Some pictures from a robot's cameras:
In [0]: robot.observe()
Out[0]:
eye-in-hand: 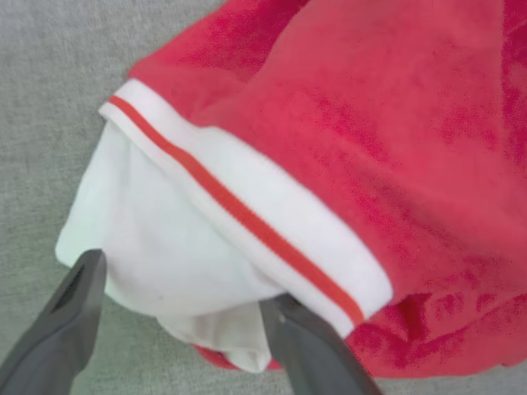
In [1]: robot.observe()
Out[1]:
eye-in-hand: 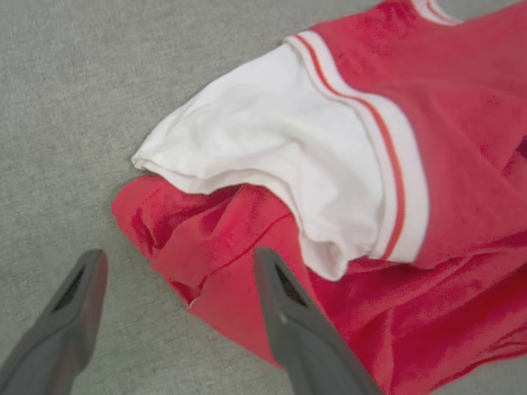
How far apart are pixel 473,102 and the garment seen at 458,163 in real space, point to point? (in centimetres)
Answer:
3.1 centimeters.
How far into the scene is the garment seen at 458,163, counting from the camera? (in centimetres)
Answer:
16.1 centimeters.
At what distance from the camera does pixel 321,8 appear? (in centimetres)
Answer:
24.1 centimeters.
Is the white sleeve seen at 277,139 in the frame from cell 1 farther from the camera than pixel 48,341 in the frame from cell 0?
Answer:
Yes.
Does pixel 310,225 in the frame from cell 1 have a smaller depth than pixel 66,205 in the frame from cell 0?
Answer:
No.
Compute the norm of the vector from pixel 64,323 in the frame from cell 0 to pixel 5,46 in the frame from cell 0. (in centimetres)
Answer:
11.5 centimeters.
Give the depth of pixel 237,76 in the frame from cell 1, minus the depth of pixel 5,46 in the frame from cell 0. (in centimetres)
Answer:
7.7 centimeters.
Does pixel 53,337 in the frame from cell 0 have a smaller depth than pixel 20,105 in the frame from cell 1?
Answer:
Yes.
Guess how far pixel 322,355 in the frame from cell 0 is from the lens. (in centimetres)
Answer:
7.2 centimeters.
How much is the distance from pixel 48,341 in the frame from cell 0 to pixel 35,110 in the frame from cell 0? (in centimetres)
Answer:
9.4 centimeters.
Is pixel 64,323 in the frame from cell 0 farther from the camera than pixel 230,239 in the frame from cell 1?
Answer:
No.
